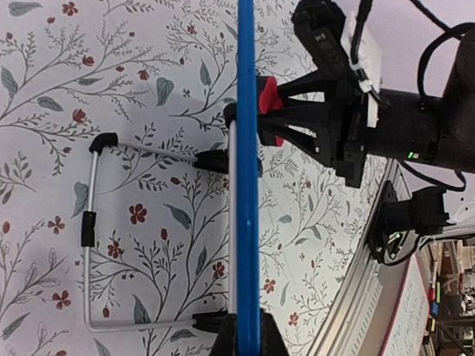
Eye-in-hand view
For the fingertips to be even with the blue strip at (247, 103), the arm must advance 0.023 metres.
